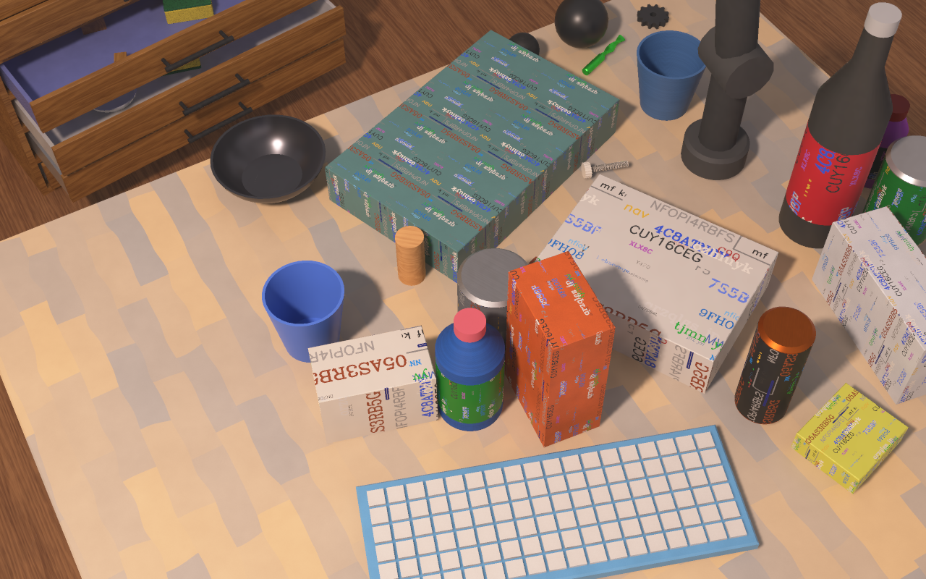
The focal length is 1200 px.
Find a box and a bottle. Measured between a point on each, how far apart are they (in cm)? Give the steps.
Box: at (848, 438), depth ≈ 115.9 cm
Bottle: at (469, 371), depth ≈ 111.9 cm
Difference in the image plane ≈ 37.1 cm
Depth difference = 115.9 − 111.9 = 4.0 cm
Distance = √(difference in the image plane² + depth difference²) = √(37.1² + 4.0²) = 37.3 cm
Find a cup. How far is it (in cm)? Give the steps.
Location: (304, 304)
Edges: (287, 264), (329, 343)
Size in pixels = √((329 − 287)² + (343 − 264)²) = 89 px
Actual size ≈ 9.1 cm
Depth = focal length × actual size ÷ size in pixels = 1200 × 9.1 ÷ 89 = 122.7 cm
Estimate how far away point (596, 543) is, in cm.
111.0
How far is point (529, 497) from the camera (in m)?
1.139
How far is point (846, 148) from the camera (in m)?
1.210
